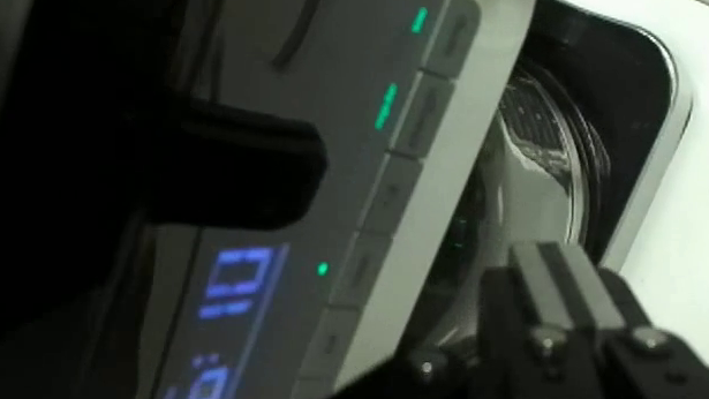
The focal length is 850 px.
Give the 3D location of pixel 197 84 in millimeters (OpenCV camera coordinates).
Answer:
(-20, -15, 109)

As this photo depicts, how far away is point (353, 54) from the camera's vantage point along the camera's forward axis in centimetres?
13.6

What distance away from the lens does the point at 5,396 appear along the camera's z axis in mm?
105

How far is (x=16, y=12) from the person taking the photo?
85 mm

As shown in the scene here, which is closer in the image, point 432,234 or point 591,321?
point 591,321

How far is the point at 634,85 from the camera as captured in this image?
0.36 metres

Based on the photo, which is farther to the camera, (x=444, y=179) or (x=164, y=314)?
(x=444, y=179)

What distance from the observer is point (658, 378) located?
119 mm

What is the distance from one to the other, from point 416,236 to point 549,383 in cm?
6.8

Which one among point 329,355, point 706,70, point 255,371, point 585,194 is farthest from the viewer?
point 706,70

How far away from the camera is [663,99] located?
35.6 cm

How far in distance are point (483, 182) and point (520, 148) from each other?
2.18 inches

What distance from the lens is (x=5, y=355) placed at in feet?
0.34

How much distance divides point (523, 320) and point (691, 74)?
296 millimetres

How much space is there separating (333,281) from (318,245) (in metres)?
0.01

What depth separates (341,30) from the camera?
0.430 ft

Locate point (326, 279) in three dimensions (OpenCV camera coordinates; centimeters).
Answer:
(-0.5, 1.5, 15.8)

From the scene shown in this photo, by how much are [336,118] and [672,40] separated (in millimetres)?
315

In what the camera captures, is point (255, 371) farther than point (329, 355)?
No

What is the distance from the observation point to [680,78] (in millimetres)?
365

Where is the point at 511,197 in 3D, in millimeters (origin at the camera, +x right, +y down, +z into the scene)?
(55, -1, 296)

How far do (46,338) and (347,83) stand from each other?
0.06 meters

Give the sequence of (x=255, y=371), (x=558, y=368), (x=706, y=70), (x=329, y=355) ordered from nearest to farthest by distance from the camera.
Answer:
(x=558, y=368) → (x=255, y=371) → (x=329, y=355) → (x=706, y=70)
